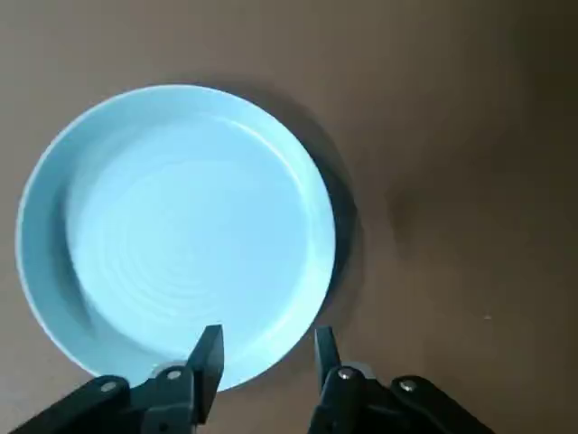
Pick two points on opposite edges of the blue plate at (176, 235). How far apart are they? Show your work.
True size ≈ 18.8 cm
Edges: (17, 224), (335, 247)
Apparent size = √((335 - 17)² + (247 - 224)²) = 319 px
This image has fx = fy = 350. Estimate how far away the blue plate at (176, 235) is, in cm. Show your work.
Depth = focal length · true size / apparent size = 350 · 18.8 / 319 = 20.6 cm
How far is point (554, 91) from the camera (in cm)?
24.3
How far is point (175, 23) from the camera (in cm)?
22.3
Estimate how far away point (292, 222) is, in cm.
23.0
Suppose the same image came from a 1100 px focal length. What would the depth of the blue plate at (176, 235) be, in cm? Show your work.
Depth = focal length · true size / apparent size = 1100 · 18.8 / 319 = 64.8 cm
